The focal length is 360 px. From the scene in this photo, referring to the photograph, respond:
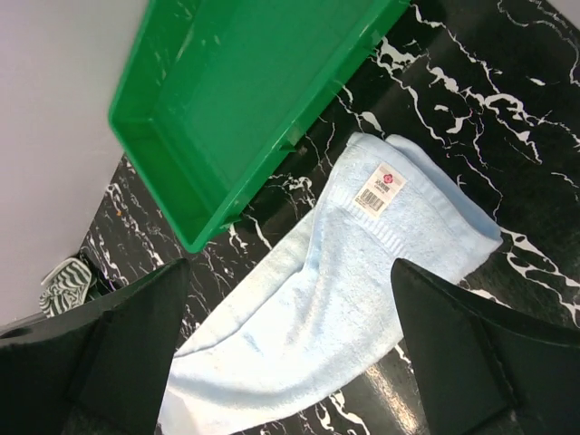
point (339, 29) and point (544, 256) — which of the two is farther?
point (339, 29)

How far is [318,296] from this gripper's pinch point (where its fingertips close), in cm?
26.9

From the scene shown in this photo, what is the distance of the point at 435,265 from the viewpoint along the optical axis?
31.7 cm

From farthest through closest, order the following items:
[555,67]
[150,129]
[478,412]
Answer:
[150,129] > [555,67] > [478,412]

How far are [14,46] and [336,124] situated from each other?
1.139ft

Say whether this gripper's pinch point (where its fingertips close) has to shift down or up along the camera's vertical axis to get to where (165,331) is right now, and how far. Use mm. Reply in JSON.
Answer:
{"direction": "down", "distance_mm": 18}

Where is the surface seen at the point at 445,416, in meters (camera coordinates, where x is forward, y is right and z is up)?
(0.098, 0.042, -0.054)

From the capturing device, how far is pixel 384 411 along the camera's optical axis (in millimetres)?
397

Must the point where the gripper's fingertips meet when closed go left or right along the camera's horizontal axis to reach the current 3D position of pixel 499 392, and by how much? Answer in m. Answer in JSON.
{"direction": "right", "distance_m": 0.044}

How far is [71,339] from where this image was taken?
0.234 ft

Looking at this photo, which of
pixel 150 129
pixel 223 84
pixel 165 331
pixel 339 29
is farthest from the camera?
pixel 150 129

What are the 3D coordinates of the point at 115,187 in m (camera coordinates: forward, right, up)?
(0.644, -0.325, 0.063)

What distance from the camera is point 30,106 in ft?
1.424

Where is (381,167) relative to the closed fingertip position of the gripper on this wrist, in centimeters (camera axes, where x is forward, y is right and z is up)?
(18.3, 8.4, 7.0)

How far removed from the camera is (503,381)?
2.78 inches

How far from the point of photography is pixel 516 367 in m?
0.066

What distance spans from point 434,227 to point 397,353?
149 mm

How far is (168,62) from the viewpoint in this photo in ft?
1.566

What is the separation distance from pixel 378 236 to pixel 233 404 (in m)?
0.374

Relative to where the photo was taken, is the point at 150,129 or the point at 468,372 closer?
the point at 468,372

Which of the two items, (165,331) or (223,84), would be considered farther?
(223,84)

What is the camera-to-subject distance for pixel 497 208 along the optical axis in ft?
0.960

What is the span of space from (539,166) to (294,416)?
42.2 cm

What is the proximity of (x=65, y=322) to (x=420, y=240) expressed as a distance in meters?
0.300

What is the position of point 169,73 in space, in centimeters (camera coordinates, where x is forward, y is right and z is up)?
(49.1, -17.3, 20.5)

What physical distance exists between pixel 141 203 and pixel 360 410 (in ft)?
1.510

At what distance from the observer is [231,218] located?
0.444 metres
